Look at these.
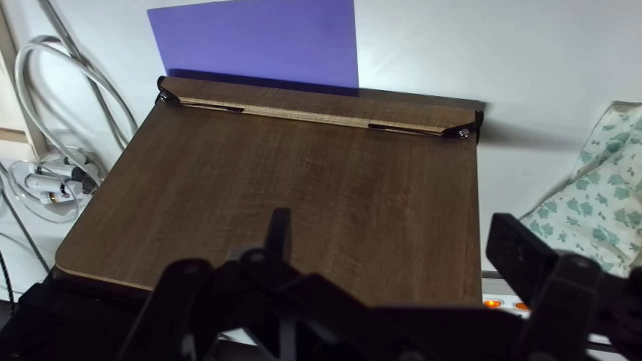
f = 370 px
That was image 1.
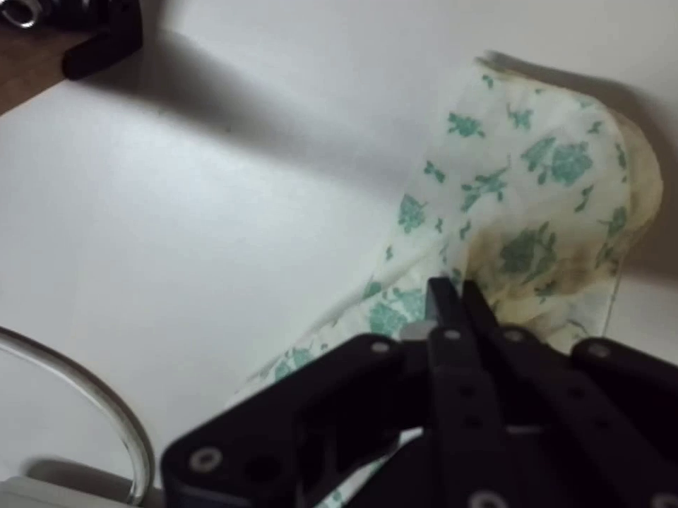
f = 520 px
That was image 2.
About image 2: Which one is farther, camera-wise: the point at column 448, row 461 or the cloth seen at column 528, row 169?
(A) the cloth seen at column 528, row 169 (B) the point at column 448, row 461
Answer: A
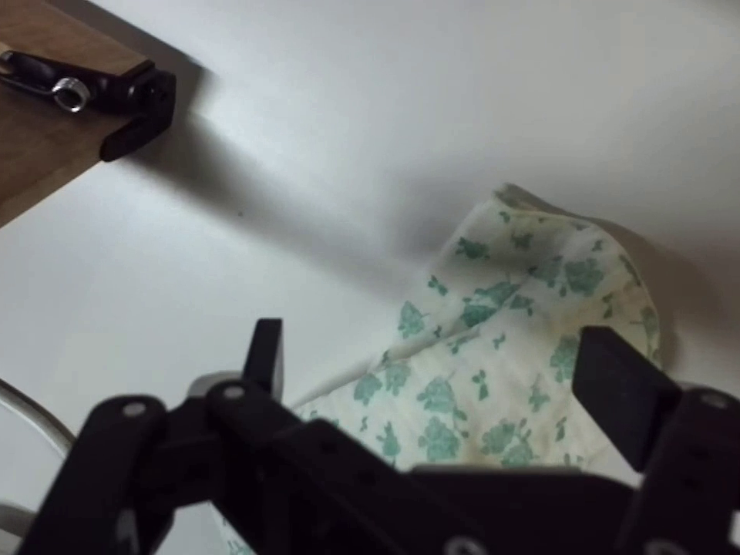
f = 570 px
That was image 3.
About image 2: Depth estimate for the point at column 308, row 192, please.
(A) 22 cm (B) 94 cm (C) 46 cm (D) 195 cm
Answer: A
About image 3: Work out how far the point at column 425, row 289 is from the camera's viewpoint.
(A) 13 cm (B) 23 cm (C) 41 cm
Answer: B
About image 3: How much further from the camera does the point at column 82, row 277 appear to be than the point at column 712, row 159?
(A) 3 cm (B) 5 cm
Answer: B
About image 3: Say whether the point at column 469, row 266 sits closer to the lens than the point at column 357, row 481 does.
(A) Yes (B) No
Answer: B
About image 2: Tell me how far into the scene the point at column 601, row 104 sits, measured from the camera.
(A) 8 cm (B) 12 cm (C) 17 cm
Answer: C
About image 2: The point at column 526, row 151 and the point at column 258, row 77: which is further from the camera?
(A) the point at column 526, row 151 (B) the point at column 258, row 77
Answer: B
